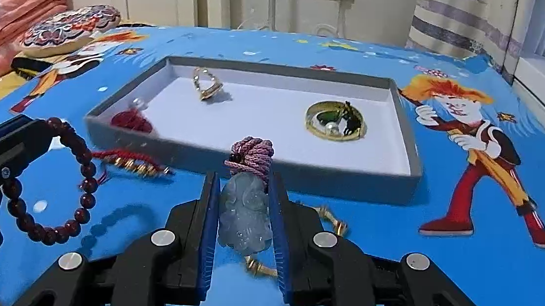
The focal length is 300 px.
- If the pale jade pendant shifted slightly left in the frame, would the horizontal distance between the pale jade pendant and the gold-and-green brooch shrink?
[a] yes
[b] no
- b
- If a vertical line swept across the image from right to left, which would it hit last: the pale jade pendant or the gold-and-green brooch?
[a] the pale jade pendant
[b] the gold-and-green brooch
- a
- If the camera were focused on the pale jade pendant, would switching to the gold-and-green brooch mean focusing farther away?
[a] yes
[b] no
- a
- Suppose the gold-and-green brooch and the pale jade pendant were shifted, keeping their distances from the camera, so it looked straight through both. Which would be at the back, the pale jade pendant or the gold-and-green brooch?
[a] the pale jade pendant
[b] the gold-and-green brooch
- b
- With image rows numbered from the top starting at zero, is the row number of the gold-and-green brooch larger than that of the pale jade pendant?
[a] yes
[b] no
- b
